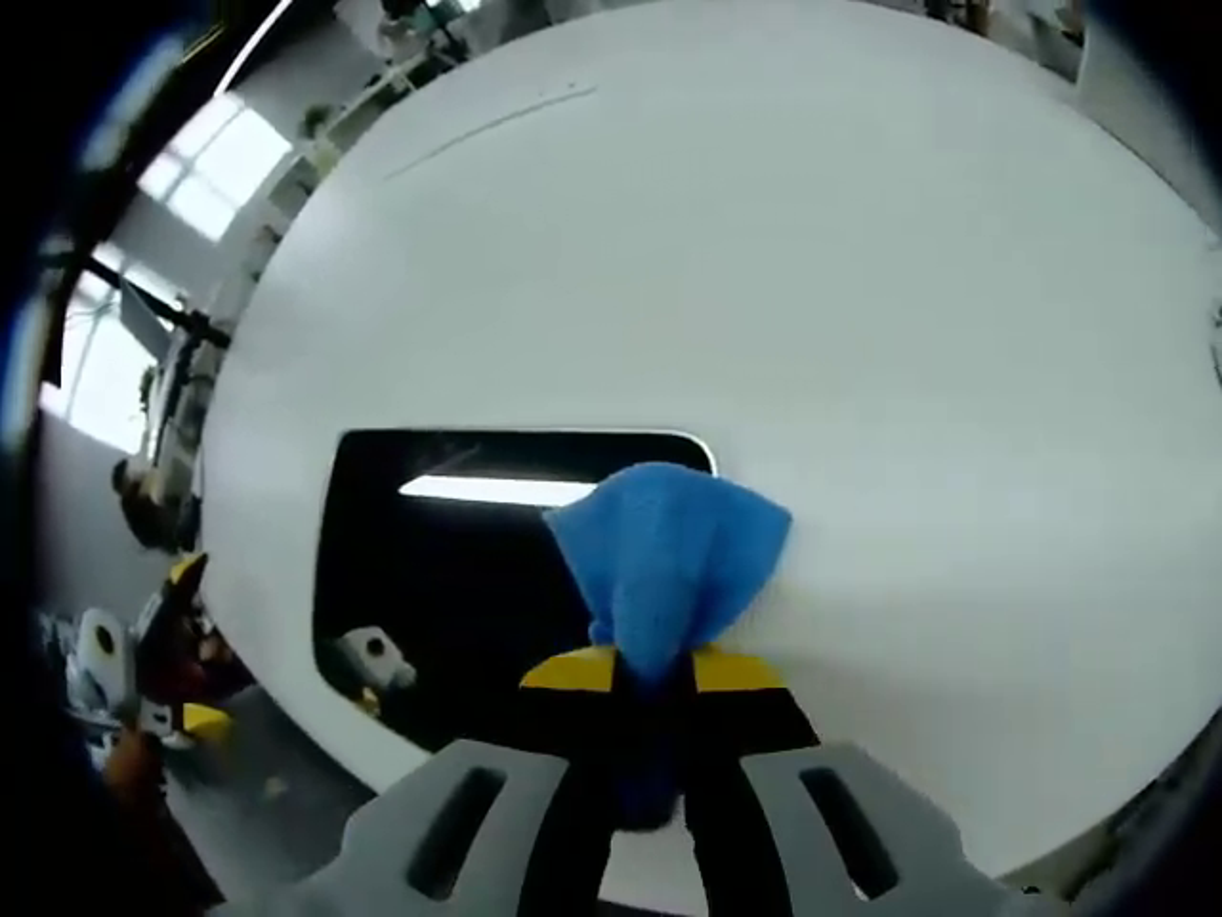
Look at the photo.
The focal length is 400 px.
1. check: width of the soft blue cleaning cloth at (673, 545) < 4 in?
yes
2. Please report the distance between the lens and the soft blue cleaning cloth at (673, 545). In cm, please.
10.2 cm
